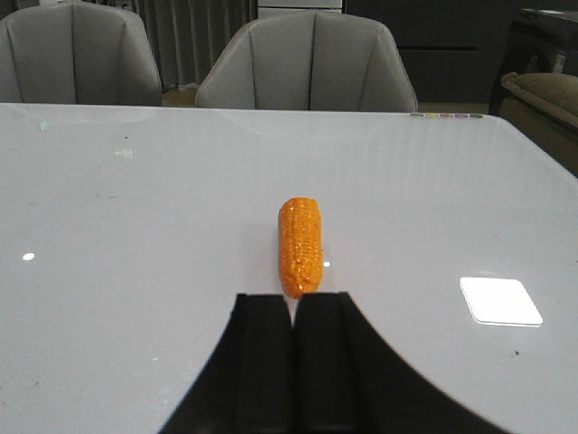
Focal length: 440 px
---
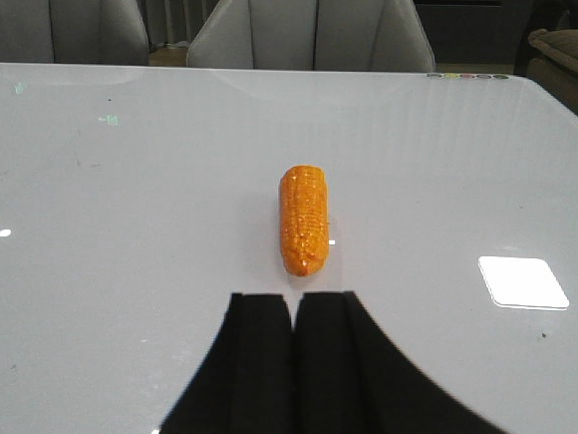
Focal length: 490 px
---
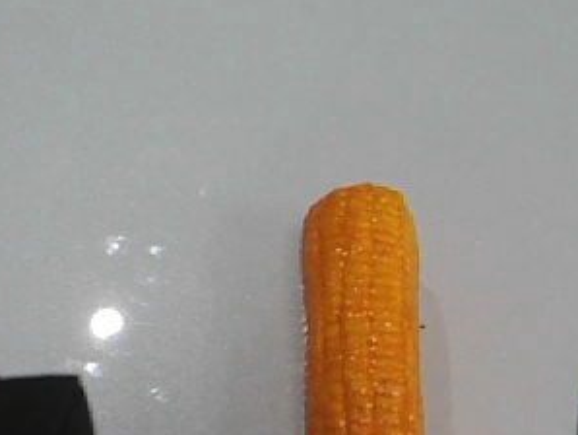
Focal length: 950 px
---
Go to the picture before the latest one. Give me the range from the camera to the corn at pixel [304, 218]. about 15.3 inches
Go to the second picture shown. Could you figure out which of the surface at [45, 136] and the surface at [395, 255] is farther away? the surface at [45, 136]
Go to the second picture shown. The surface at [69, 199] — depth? about 19.0 inches
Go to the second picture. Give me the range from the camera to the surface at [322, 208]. about 16.1 inches
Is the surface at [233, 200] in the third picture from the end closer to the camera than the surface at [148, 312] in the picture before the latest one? no
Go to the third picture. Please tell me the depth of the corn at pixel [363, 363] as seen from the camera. about 12.5 inches
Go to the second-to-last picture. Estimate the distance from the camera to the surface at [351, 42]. about 37.7 inches
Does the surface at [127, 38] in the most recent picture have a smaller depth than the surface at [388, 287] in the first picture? no
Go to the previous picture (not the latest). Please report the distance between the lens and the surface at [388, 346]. about 3.6 inches
